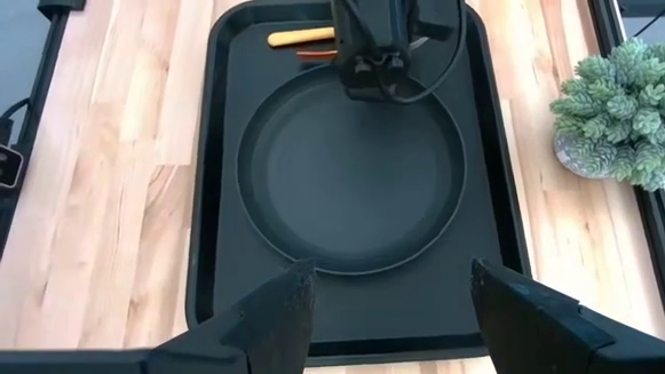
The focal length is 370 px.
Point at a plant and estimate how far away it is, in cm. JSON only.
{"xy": [642, 113], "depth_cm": 32.6}
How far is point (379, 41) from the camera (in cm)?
27.3
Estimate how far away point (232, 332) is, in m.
0.06
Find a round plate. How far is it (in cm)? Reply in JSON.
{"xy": [351, 166], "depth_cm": 43.3}
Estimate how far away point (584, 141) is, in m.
0.36
